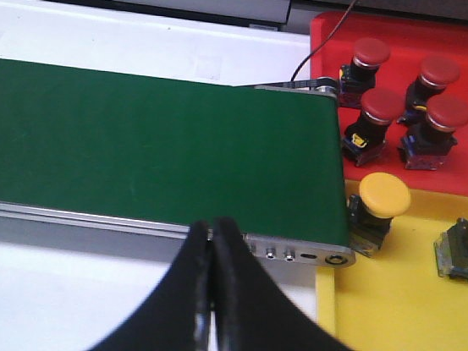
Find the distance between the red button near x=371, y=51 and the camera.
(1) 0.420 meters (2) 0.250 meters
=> (1)
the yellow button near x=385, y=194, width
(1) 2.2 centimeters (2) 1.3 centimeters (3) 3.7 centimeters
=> (3)
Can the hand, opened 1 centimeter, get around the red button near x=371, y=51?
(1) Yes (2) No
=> (2)
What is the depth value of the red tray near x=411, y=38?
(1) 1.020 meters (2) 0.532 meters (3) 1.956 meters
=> (2)
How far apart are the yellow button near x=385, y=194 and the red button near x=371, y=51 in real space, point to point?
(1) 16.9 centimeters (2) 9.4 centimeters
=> (1)
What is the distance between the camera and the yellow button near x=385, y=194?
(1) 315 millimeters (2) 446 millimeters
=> (1)
